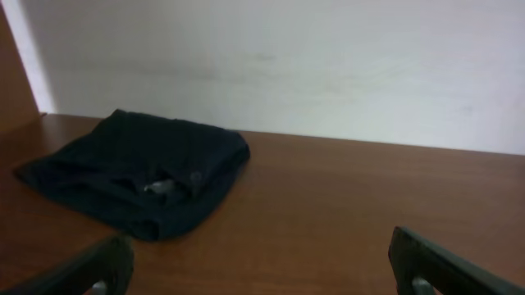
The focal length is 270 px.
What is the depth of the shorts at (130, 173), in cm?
42.3
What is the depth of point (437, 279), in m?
0.070
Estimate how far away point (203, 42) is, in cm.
54.7
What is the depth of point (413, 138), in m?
0.618
